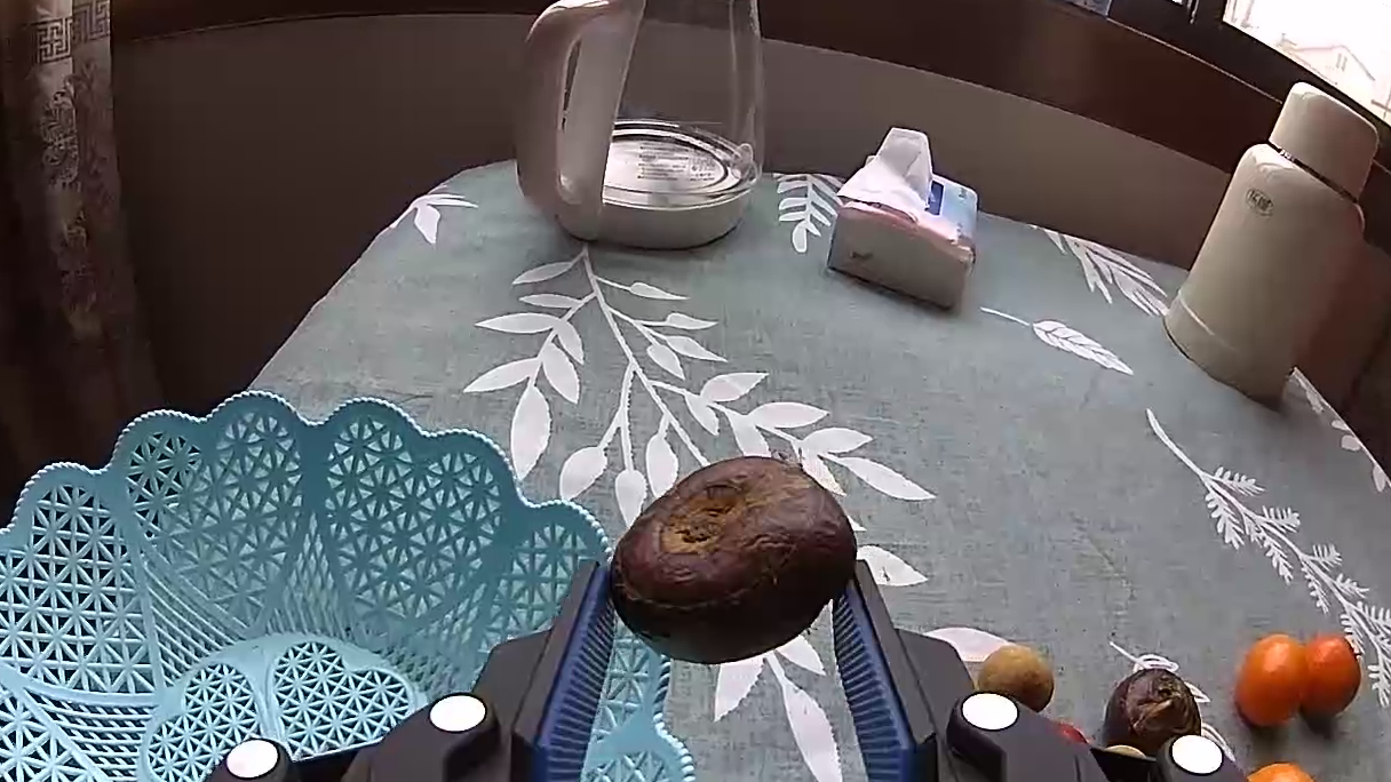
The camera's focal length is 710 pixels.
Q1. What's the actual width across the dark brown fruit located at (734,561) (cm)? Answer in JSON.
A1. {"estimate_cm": 3.6}

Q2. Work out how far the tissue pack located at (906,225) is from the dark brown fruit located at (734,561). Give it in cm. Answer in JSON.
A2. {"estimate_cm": 37.3}

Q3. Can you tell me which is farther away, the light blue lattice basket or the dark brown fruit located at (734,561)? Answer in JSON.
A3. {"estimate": "light blue lattice basket"}

